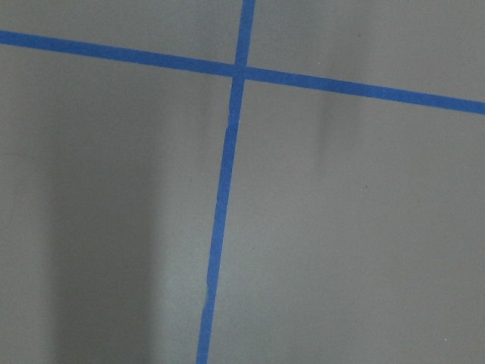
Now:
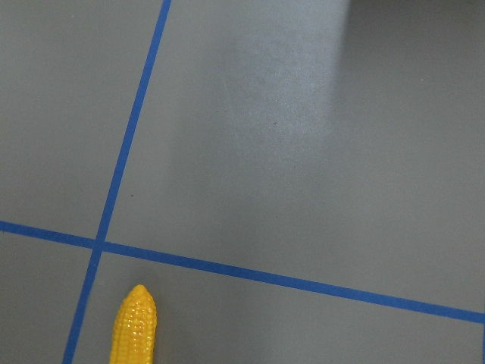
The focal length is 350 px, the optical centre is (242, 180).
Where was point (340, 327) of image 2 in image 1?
[55, 89]
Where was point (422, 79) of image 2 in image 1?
out of view
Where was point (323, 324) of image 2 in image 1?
[33, 86]
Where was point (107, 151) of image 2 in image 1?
out of view
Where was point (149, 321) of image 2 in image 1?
out of view
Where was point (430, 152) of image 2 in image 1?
out of view
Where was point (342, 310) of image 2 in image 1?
[55, 68]
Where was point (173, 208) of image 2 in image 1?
out of view
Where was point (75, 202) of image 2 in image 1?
out of view
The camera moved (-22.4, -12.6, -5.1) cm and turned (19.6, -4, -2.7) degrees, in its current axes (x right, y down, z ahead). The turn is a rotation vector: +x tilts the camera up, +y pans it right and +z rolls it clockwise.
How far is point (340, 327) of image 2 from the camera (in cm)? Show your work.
Match in image 1: (55, 89)
Lens distortion: small
With the camera's turn undone = (55, 89) rotated by (-19.6, 4, 2.7) degrees = (92, 204)
Parallax in x = 92 - 340 = -248 px
Pixels from centre = 92 - 242 = -150 px
Depth = (focal length * move right - pixels from centre * move ahead) / parallax = (350 * (-22.4) - (-150) * (-5.1)) / (-248) = (-7840 - 765) / (-248) = -8605 / (-248) = 34.7 cm
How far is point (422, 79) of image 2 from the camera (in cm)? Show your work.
Match in image 1: out of view, so can't triangulate
Estimated depth ≈ 39.9 cm
